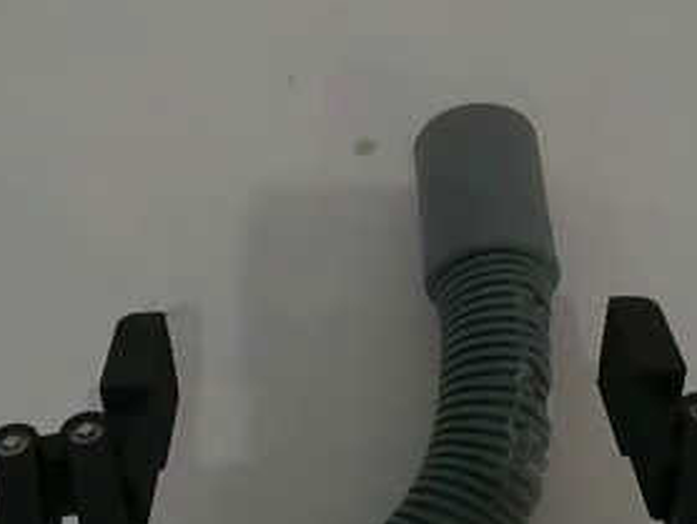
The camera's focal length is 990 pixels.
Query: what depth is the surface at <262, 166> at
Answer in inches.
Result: 9.6 inches.
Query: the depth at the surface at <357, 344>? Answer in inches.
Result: 8.6 inches.
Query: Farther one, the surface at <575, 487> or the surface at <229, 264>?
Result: The surface at <229, 264>.
